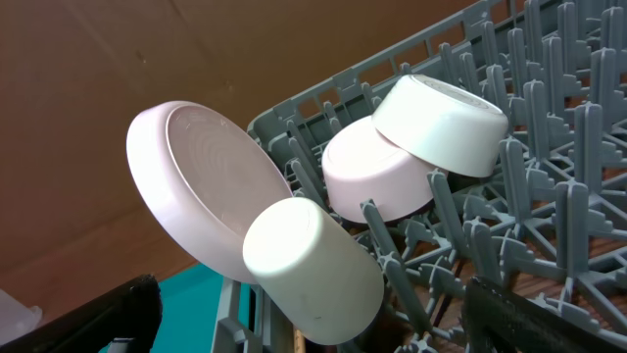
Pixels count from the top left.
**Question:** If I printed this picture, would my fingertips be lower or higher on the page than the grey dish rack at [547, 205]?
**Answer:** lower

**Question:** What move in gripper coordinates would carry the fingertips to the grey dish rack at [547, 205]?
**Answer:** 18.6 cm to the right, 5.4 cm down, 14.7 cm forward

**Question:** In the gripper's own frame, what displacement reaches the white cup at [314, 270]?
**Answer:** 0.2 cm to the right, 5.2 cm down, 6.9 cm forward

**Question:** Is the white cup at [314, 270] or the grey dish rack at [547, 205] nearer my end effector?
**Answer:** the white cup

